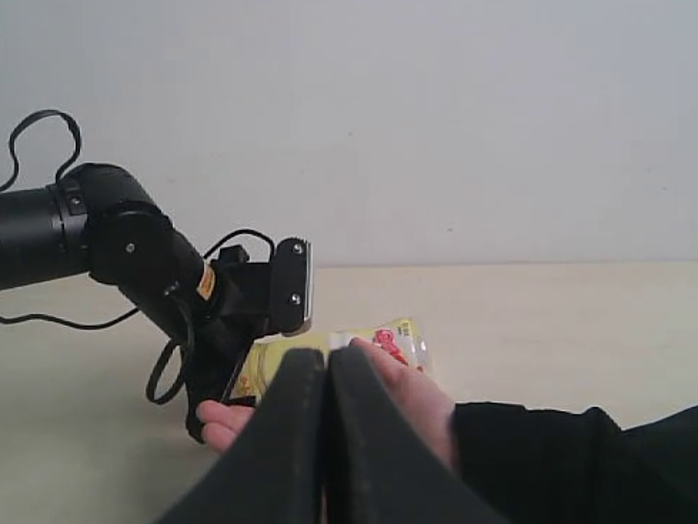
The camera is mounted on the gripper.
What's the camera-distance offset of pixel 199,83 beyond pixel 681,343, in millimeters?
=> 113 millimeters
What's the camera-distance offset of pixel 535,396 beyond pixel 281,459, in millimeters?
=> 516 millimeters
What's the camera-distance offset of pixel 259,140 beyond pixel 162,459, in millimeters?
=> 176 millimeters
